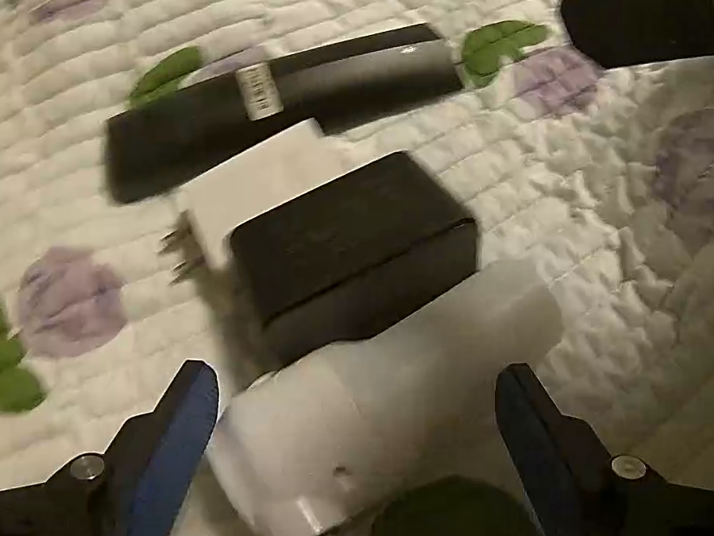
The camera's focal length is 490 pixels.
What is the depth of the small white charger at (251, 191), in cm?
16.7
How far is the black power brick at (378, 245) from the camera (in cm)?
13.1
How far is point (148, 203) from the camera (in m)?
0.176
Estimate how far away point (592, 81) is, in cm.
17.8
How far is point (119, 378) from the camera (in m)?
0.143
